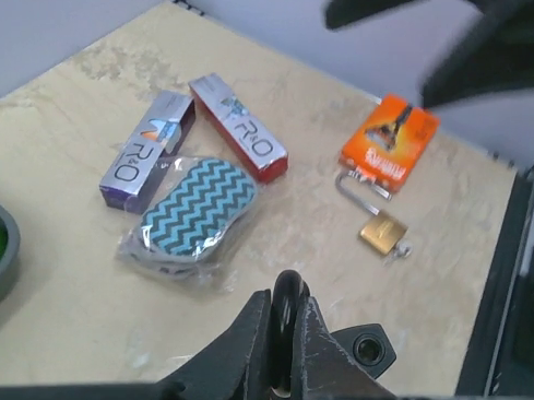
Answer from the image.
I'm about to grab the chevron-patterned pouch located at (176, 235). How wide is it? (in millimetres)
83 millimetres
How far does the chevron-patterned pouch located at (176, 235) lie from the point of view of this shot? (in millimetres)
451 millimetres
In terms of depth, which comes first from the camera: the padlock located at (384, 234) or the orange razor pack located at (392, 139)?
the padlock
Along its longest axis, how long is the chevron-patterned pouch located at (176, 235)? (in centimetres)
15.9 centimetres
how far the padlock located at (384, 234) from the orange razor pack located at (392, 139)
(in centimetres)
17.6 centimetres
